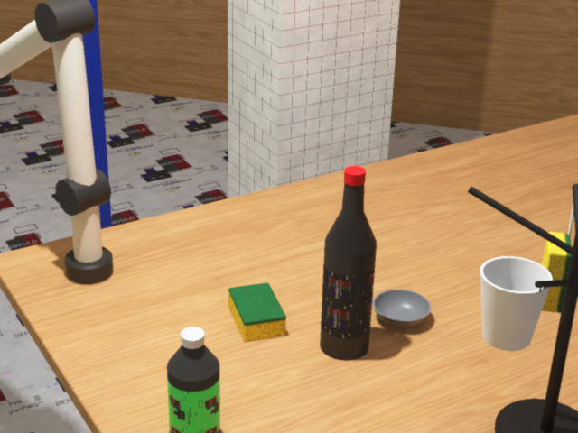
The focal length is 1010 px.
Q: depth of the bowl at pixel x=401, y=308
I need it in m. Digits only.
A: 1.65
Q: Find the distance between the sponge at pixel x=256, y=311 and the camera. I need it in m. Digits only.
A: 1.58
Q: Is the bottle at pixel x=193, y=386 less than 0.81 m away from where the picture was taken? Answer yes or no.
A: no
